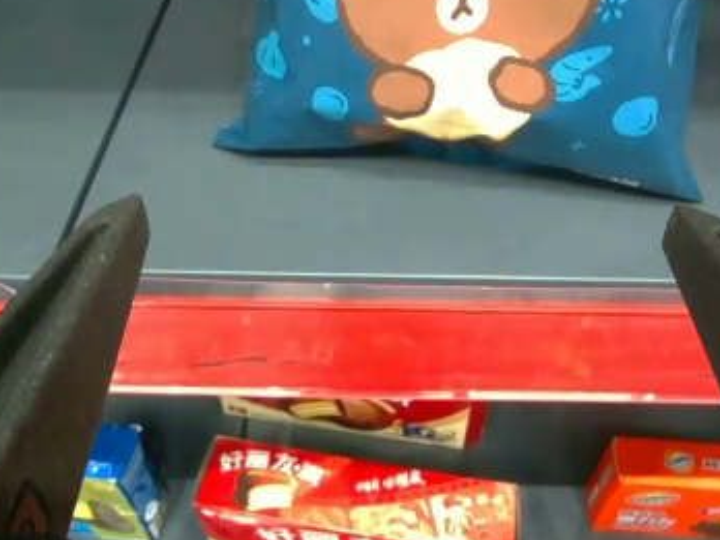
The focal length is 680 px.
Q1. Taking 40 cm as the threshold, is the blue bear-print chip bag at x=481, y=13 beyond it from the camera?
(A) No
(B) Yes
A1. A

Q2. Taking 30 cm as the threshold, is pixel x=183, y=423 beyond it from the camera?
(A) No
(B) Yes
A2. B

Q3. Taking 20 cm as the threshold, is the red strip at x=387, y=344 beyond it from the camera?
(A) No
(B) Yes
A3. B

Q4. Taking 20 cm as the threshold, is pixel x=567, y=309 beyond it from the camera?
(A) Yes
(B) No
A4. A

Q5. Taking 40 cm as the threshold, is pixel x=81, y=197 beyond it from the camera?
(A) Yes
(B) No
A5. B

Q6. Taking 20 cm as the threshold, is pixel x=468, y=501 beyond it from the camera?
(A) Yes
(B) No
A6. A

